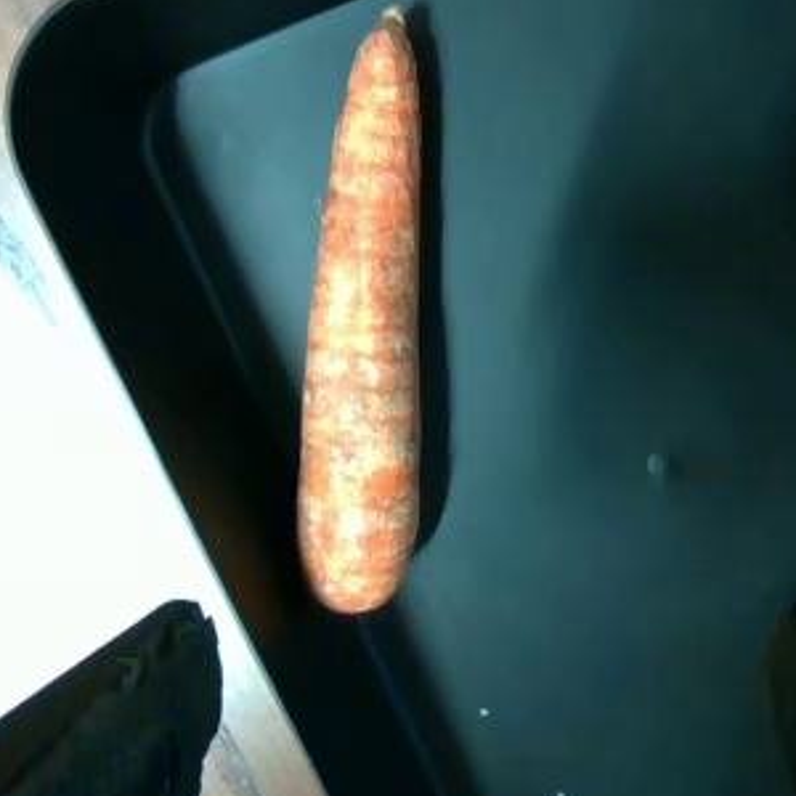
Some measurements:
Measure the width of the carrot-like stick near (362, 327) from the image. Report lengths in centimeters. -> 2.2
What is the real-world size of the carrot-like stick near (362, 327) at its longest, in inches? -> 4.8
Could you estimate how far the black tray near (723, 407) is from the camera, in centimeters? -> 20.7
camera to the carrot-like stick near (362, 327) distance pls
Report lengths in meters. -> 0.179
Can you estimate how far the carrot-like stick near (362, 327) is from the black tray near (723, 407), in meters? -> 0.089
